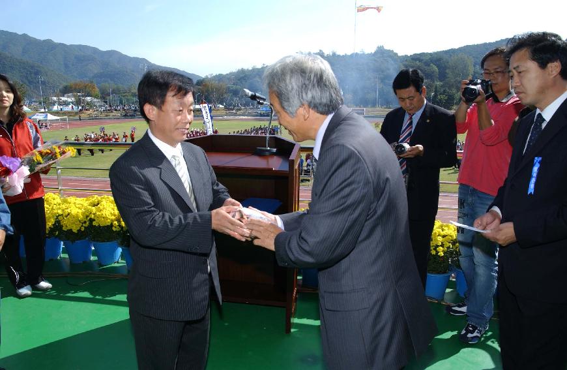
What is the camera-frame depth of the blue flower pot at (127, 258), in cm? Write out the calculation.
Edge pixels: (123, 246), (129, 271)
Actual size across the view ≈ 25.7 cm
Size in pixels = √((129 - 123)² + (271 - 246)²) = 26 px
Focal length ≈ 390 px
Distance from the camera = focal length · actual size / size in pixels = 390 · 25.7 / 26 = 385.5 cm
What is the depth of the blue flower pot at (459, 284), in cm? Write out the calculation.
Edge pixels: (457, 267), (463, 297)
Actual size across the view ≈ 28.2 cm
Size in pixels = √((463 - 457)² + (297 - 267)²) = 31 px
Distance from the camera = focal length · actual size / size in pixels = 390 · 28.2 / 31 = 354.8 cm
